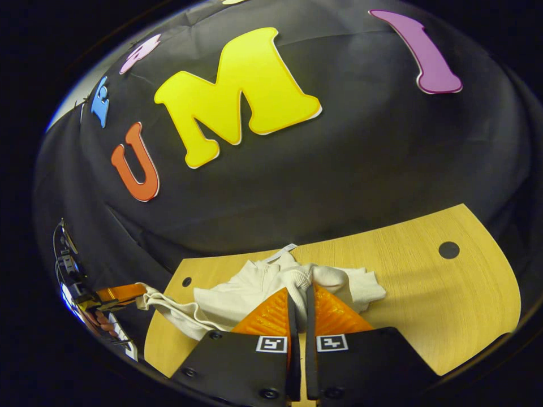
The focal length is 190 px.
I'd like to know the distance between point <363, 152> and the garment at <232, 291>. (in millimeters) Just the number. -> 530
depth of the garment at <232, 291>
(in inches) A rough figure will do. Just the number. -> 18
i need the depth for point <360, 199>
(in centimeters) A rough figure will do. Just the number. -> 40
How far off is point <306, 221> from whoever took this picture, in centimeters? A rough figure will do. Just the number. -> 48
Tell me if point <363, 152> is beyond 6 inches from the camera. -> yes
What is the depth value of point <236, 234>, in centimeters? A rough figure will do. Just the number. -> 58
